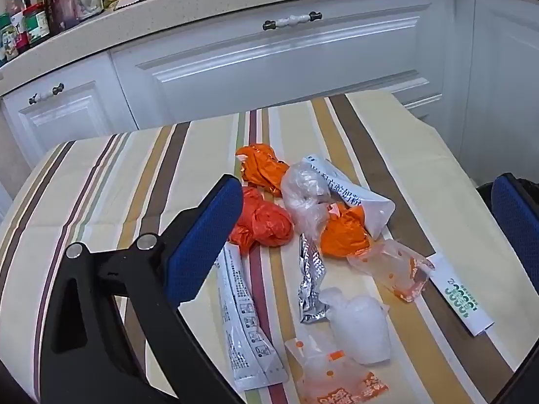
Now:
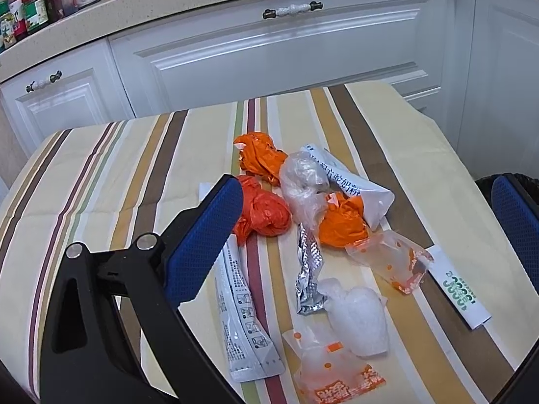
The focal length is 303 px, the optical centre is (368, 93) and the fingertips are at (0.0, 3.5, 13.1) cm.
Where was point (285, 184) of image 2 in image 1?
[286, 194]
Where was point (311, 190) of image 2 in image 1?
[312, 201]
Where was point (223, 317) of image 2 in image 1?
[226, 326]
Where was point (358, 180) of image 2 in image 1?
[359, 190]
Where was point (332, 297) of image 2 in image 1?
[334, 306]
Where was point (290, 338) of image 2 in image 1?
[292, 346]
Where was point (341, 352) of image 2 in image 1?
[343, 360]
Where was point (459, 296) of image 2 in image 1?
[461, 304]
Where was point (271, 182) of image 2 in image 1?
[273, 193]
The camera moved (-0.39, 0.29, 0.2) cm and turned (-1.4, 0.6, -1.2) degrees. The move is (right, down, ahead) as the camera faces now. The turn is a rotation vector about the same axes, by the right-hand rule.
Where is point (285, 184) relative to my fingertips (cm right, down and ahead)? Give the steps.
Same point in image 1: (286, 194)
Lens distortion: small
Corrected for the turn = (286, 194) rotated by (1.4, -0.6, 1.2) degrees = (281, 184)
Disparity in x = 281 - 285 = -4 px, too small to triangulate
Depth by eye ≈ 28.7 cm
Right of the camera ≈ -8.4 cm
Down from the camera ≈ 9.1 cm
From the fingertips = (right, down, depth) - fingertips = (-8.4, 9.1, 28.7) - (0.0, 3.5, 13.1) = (-8.4, 5.6, 15.6) cm
If I closed now, would that point be between the fingertips? no
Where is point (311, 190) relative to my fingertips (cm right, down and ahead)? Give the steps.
Same point in image 1: (312, 201)
Lens distortion: small
Corrected for the turn = (312, 201) rotated by (1.4, -0.6, 1.2) degrees = (307, 192)
Disparity in x = 307 - 311 = -4 px, too small to triangulate
Depth by eye ≈ 27.9 cm
Right of the camera ≈ -5.6 cm
Down from the camera ≈ 9.5 cm
From the fingertips = (right, down, depth) - fingertips = (-5.6, 9.5, 27.9) - (0.0, 3.5, 13.1) = (-5.6, 6.0, 14.8) cm
If I closed now, would that point be between the fingertips? no
